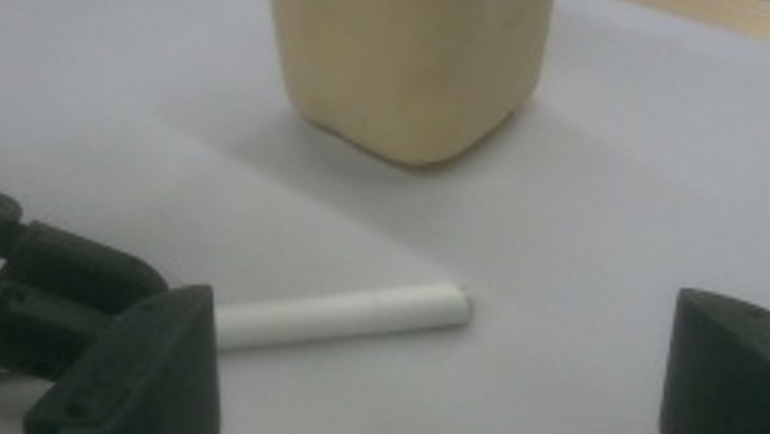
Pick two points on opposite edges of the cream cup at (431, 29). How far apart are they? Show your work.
True size ~ 9.9 cm
Opposite edges: (276, 29), (548, 29)
Size in pixels = 548 - 276 = 272 px
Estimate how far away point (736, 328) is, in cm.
8.6
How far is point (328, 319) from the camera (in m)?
0.209
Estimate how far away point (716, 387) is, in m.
0.088
